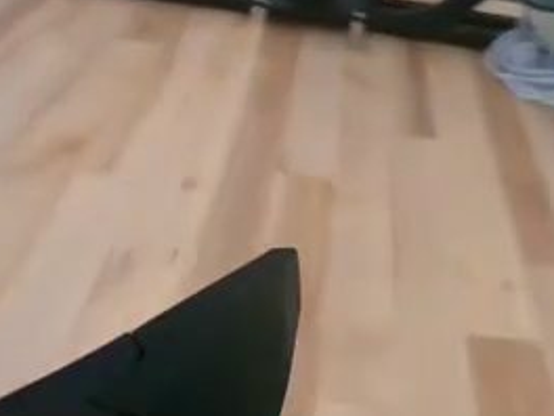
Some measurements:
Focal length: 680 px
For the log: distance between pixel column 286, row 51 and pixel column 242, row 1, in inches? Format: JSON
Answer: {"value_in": 4.3}
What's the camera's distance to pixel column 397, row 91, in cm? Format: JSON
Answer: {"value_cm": 65.1}
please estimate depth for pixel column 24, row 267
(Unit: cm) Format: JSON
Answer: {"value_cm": 43.3}
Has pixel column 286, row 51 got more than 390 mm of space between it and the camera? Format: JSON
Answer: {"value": true}
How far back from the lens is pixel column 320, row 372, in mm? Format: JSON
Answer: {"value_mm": 381}
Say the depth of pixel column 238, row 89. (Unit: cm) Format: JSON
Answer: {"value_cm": 62.7}
